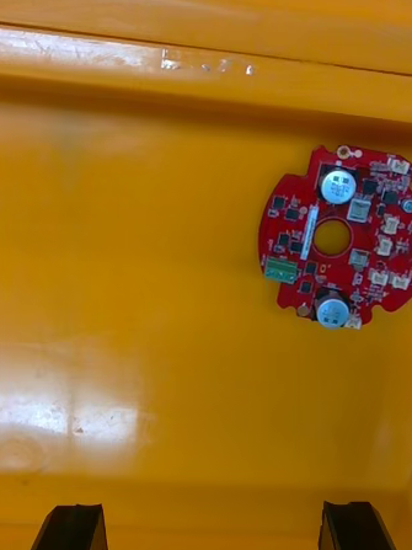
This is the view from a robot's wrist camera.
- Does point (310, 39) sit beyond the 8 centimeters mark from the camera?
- yep
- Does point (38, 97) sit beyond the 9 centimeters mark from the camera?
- yep
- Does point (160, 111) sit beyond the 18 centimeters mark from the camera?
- yep
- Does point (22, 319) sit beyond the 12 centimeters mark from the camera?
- yep
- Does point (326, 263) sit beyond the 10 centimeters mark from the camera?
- yep
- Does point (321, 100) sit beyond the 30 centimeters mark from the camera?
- nope
